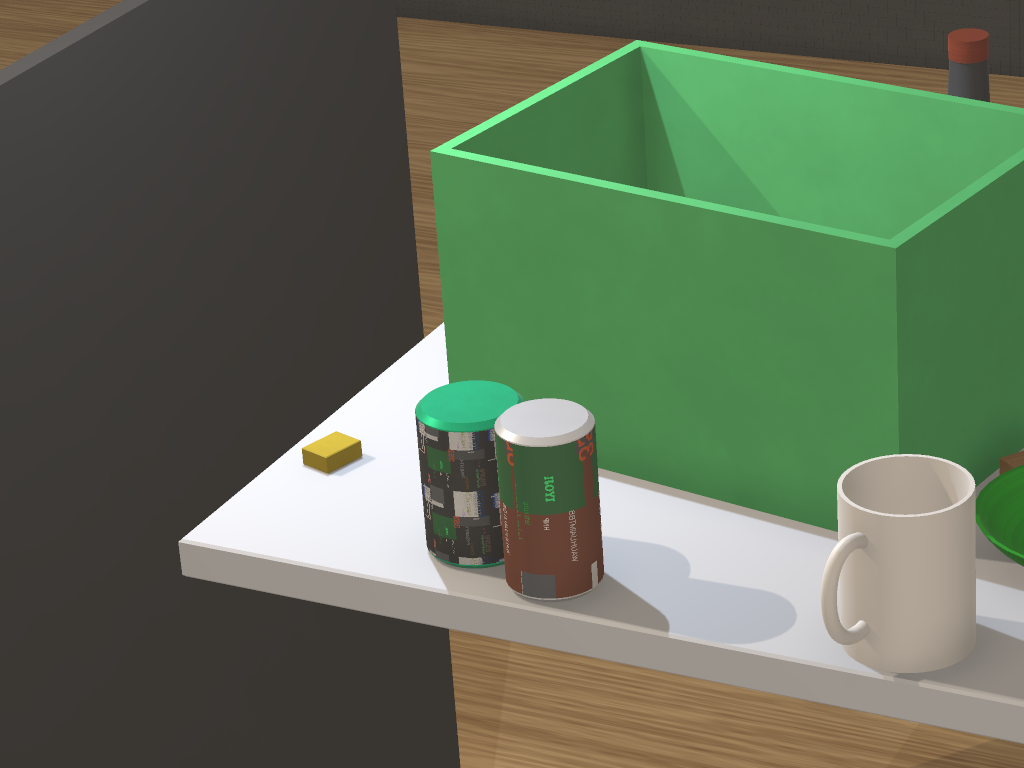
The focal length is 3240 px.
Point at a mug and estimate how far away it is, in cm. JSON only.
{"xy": [903, 564], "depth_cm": 200.4}
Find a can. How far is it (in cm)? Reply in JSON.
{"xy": [549, 499], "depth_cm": 211.2}
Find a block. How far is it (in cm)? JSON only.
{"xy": [332, 452], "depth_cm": 234.2}
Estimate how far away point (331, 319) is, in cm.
293.6
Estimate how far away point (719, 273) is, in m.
2.19
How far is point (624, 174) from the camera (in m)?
2.49
